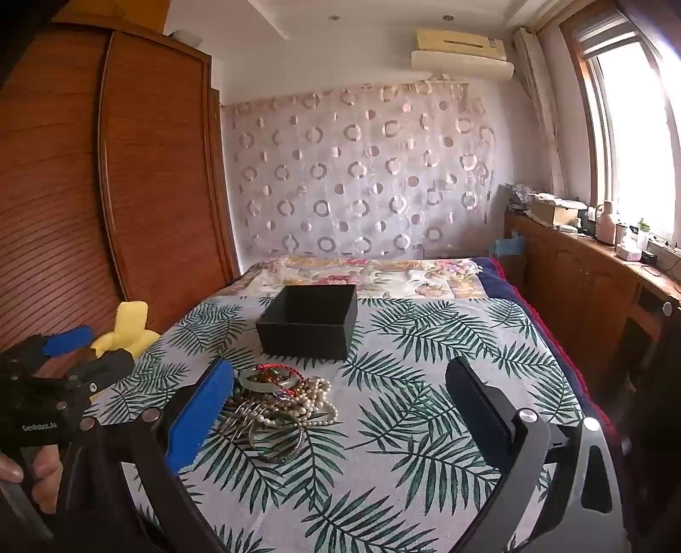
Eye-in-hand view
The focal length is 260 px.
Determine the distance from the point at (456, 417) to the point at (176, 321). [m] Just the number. 1.19
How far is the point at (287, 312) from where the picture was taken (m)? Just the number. 0.45
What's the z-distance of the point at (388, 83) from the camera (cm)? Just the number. 164
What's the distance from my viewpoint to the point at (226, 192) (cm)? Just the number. 220
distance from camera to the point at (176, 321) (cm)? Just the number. 104
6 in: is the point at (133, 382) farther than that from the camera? yes
